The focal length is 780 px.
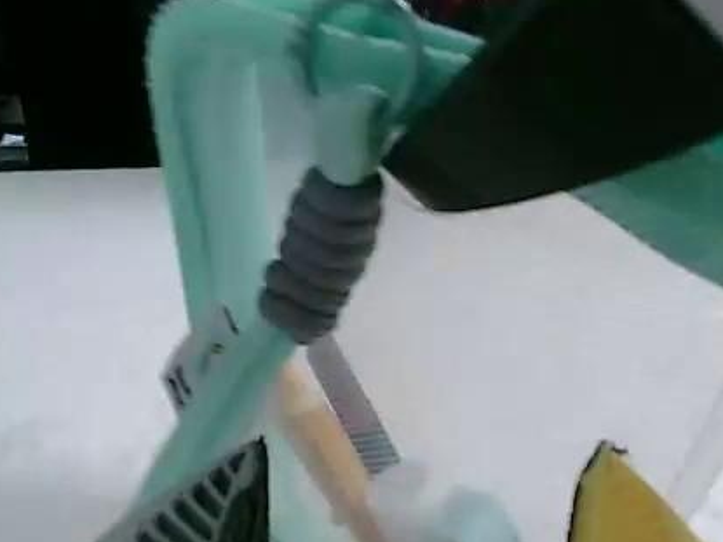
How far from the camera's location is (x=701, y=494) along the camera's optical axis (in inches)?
12.64

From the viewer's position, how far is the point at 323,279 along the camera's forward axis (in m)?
0.150

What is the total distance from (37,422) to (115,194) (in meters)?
0.167

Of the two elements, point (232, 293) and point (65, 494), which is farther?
point (65, 494)

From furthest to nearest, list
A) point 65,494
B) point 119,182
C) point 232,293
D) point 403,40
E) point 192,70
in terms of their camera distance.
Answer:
point 119,182 > point 65,494 > point 232,293 > point 192,70 > point 403,40

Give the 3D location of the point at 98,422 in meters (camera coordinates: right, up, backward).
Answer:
(-0.109, -0.063, -0.319)

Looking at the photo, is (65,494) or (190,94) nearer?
(190,94)

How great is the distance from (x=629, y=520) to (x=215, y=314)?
0.370 feet

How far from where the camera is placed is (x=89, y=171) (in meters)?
0.458

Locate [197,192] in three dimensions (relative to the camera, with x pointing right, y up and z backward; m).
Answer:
(-0.037, 0.018, -0.178)

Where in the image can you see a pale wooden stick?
(333, 476)

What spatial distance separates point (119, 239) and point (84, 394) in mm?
109

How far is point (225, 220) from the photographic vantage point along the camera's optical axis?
18.1cm

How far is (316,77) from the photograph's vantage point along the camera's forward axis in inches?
5.38

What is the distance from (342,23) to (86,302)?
0.278 metres

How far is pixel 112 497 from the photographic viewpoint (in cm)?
29.3

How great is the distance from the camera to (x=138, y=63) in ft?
1.903

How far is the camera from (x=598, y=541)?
4.33 inches
